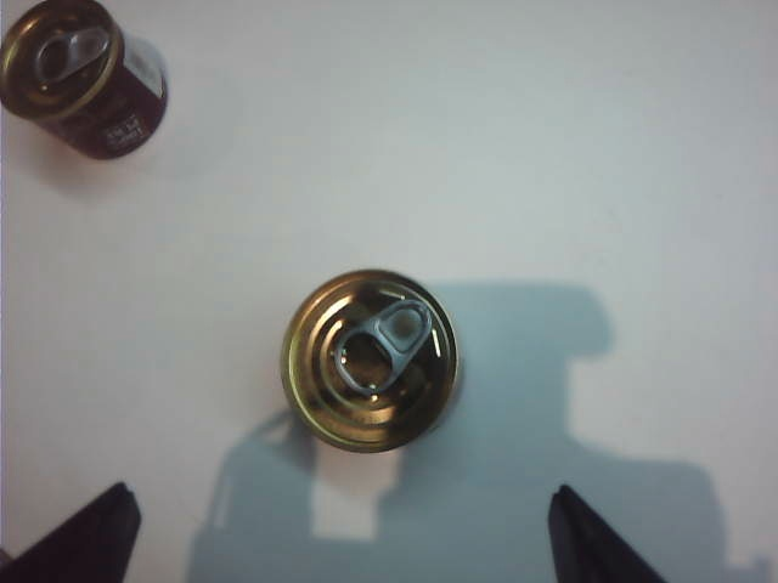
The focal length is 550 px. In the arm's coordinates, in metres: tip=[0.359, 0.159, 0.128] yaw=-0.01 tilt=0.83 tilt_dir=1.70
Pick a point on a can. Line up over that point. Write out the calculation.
Can: at (77, 78)
Where the gripper would land: (417, 474)
Offset right in the picture ≈ -0.129 m
Offset up in the picture ≈ 0.145 m
Picture right, in the arm's axes = (cos(yaw), sin(yaw)) = (cos(-0.01), sin(-0.01)) = (1.000, -0.010)
Picture up, in the arm's axes = (-sin(yaw), cos(yaw)) = (0.010, 1.000)
Move = offset right · picture right + offset up · picture up = -0.129 · (1.000, -0.010) + 0.145 · (0.010, 1.000) = (-0.128, 0.146) m
New position = tip + move = (0.359, 0.159) + (-0.128, 0.146) = (0.231, 0.305) m
Distance to move = √((-0.128)² + 0.146²) = 0.194 m
Lined up to begin with (within 0.02 m)? 0.194 ≥ 0.02, so no
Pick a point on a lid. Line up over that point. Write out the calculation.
Lid: at (61, 49)
Where the gripper would land: (417, 474)
Offset right in the picture ≈ -0.140 m
Offset up in the picture ≈ 0.160 m
Picture right, in the arm's axes = (cos(yaw), sin(yaw)) = (cos(-0.01), sin(-0.01)) = (1.000, -0.010)
Picture up, in the arm's axes = (-sin(yaw), cos(yaw)) = (0.010, 1.000)
Move = offset right · picture right + offset up · picture up = -0.140 · (1.000, -0.010) + 0.160 · (0.010, 1.000) = (-0.138, 0.161) m
New position = tip + move = (0.359, 0.159) + (-0.138, 0.161) = (0.221, 0.320) m
Distance to move = √((-0.138)² + 0.161²) = 0.212 m
Lined up to begin with (within 0.02 m)? 0.212 ≥ 0.02, so no
